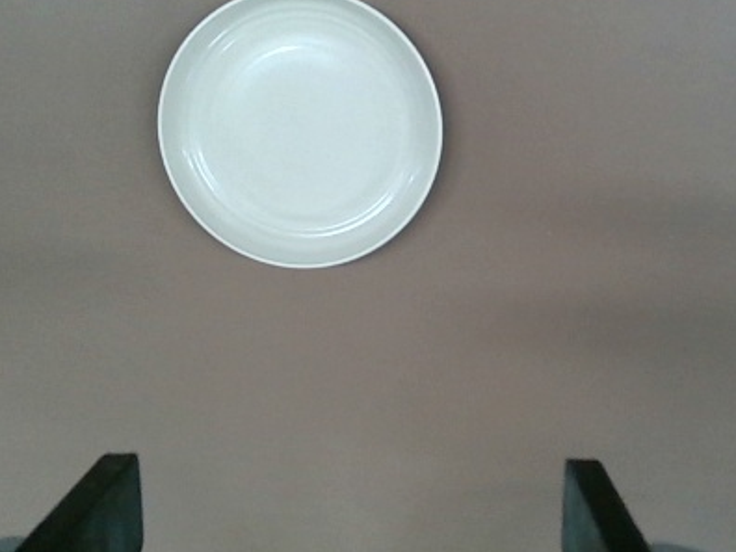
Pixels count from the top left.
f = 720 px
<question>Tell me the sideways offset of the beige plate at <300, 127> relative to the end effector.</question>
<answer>I need to move sideways to line up with the beige plate at <300, 127>, and the move is 63 mm to the left.</answer>
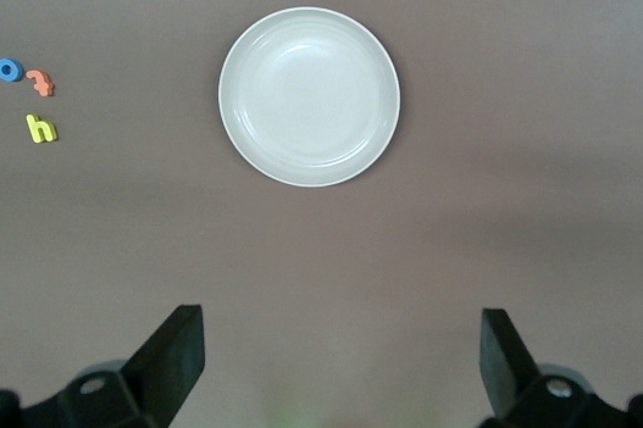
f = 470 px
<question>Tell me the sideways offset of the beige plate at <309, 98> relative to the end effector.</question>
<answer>I need to move sideways to line up with the beige plate at <309, 98>, and the move is 64 mm to the left.</answer>
